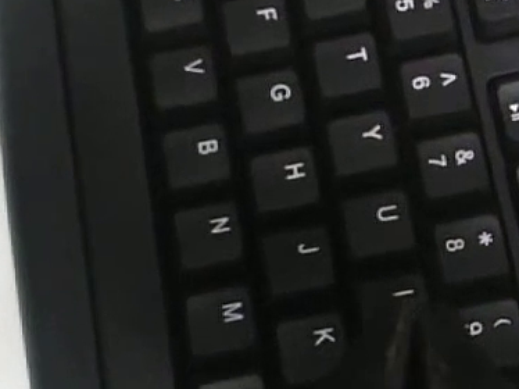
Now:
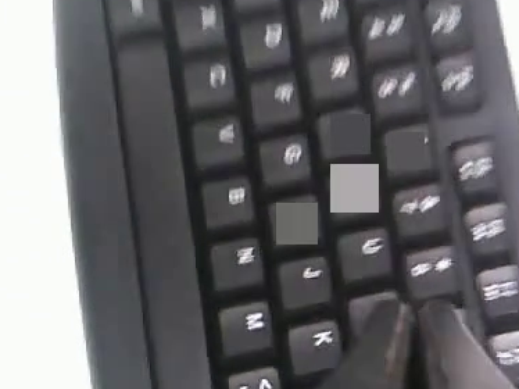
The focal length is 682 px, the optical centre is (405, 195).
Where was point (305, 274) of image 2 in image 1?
[299, 249]
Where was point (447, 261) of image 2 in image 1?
[491, 234]
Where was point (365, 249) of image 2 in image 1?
[380, 216]
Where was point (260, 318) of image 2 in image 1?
[239, 309]
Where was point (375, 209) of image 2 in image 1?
[392, 163]
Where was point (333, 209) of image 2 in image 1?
[335, 164]
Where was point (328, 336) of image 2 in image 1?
[329, 334]
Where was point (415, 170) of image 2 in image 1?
[444, 113]
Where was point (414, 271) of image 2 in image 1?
[449, 245]
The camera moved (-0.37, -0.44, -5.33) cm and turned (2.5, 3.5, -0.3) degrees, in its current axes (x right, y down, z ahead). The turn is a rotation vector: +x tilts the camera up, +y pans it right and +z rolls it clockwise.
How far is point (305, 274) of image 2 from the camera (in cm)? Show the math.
In image 1: (299, 249)
Lens distortion: small
With the camera's turn undone = (299, 249) rotated by (-2.5, -3.5, 0.3) degrees = (255, 279)
Shift in x = 255 - 305 = -50 px
Pixels from centre = 255 - 405 = -150 px
Depth = (focal length * move right - pixels from centre * move ahead) / shift = (682 * (-0.37) - (-150) * (-5.33)) / (-50) = (-252.34 - 799.5) / (-50) = -1051.84 / (-50) = 21.0 cm
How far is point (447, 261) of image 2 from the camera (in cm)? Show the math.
In image 1: (491, 234)
Lens distortion: small
With the camera's turn undone = (491, 234) rotated by (-2.5, -3.5, 0.3) degrees = (449, 264)
Shift in y = 264 - 261 = 3 px, too small to triangulate
Depth by eye: about 20.6 cm
